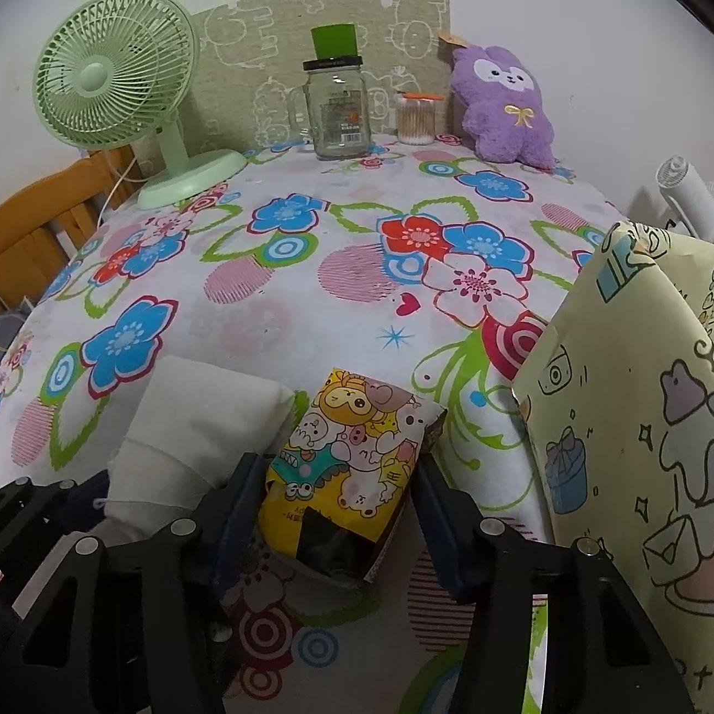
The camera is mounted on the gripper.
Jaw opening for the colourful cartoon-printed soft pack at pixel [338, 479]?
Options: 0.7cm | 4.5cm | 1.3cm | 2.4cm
4.5cm
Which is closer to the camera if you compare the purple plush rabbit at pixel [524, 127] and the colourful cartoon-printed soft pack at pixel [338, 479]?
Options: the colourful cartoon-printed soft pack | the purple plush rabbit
the colourful cartoon-printed soft pack
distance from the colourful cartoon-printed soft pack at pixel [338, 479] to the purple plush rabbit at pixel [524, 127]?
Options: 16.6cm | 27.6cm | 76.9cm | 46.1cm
46.1cm
